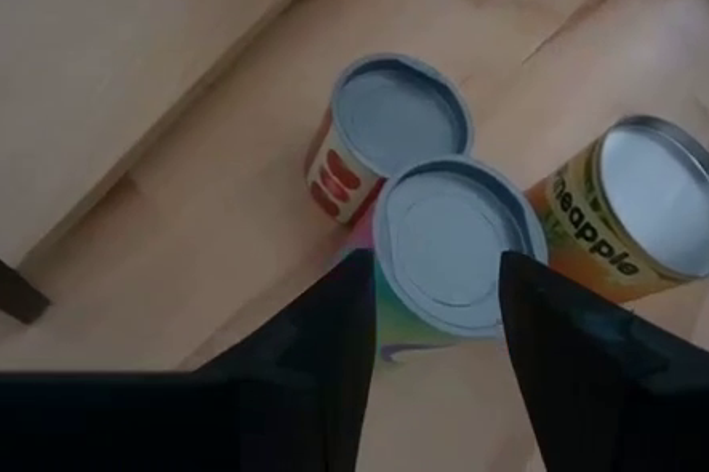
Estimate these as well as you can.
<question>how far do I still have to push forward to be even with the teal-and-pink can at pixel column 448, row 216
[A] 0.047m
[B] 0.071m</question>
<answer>[B] 0.071m</answer>
